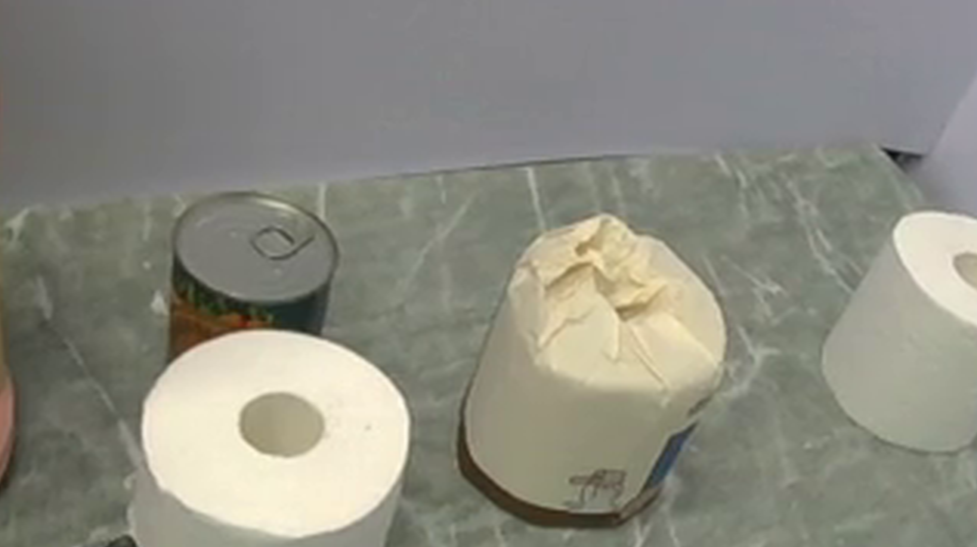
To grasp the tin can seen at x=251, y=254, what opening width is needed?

about 2.8 in

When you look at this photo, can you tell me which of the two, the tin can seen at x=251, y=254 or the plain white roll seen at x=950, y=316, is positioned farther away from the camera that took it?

the plain white roll

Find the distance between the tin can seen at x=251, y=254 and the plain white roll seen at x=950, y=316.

about 15.1 in

